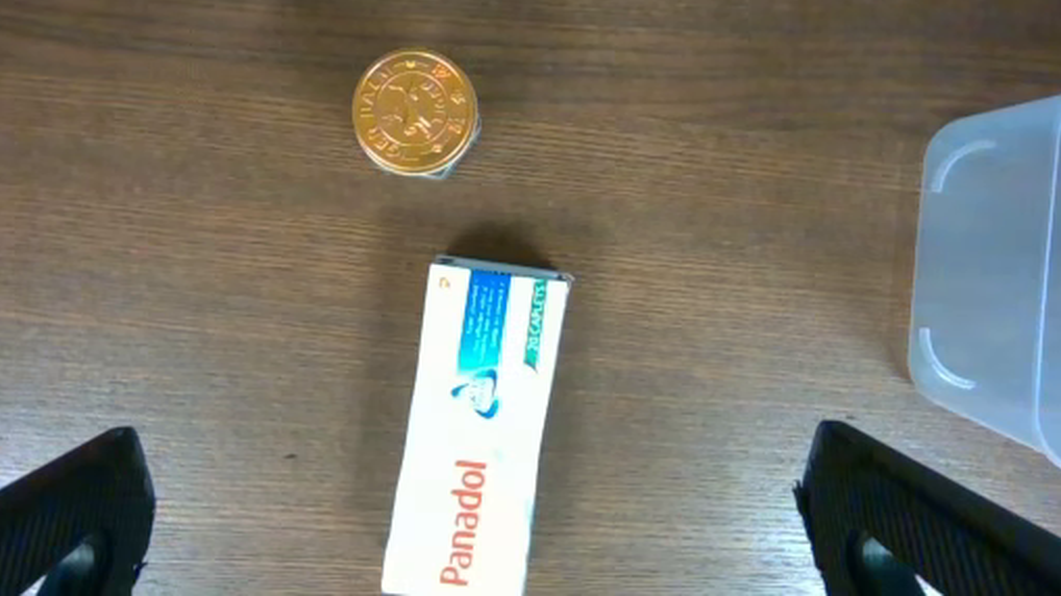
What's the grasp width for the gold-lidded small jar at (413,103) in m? 0.040 metres.
